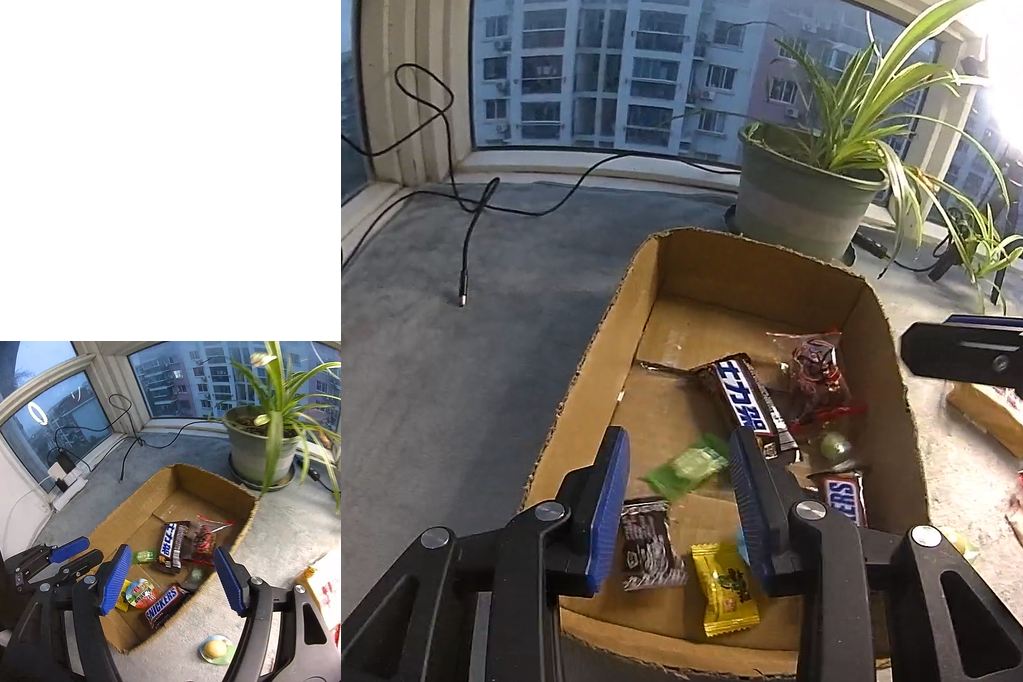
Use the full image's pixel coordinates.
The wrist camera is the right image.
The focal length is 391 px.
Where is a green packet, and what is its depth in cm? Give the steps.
Location: (687, 472)
Opposite edges: (680, 454), (701, 487)
Size in the image = √((701 - 680)² + (487 - 454)²) = 39 px
Real size ≈ 2.1 cm
Depth = focal length × real size / size in the image = 391 × 2.1 / 39 = 21.1 cm
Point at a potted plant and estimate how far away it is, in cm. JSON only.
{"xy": [804, 205], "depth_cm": 31.4}
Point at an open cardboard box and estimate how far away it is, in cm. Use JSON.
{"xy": [592, 372], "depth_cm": 18.7}
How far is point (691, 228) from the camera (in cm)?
27.9
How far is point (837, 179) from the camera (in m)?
0.283
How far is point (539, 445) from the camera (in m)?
0.210
